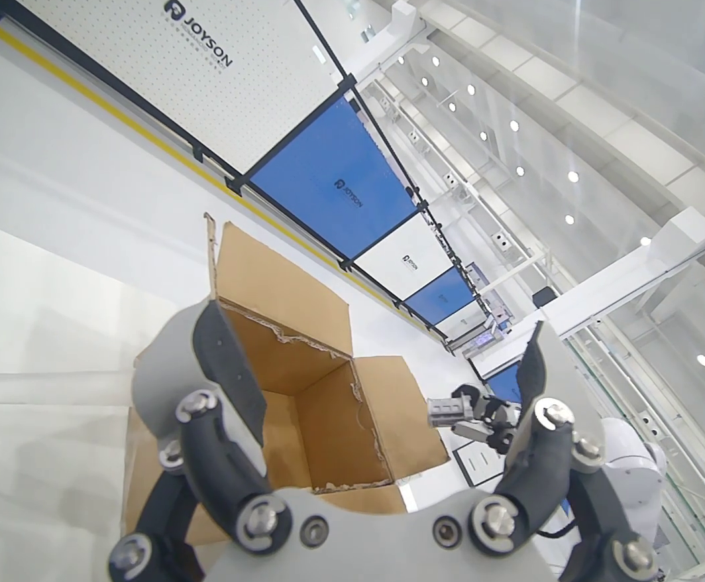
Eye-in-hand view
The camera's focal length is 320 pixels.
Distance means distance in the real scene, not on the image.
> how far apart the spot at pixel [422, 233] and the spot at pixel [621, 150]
2.88 m
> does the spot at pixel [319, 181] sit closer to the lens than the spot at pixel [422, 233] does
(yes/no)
Yes
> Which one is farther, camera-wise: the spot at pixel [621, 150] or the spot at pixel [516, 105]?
The spot at pixel [516, 105]
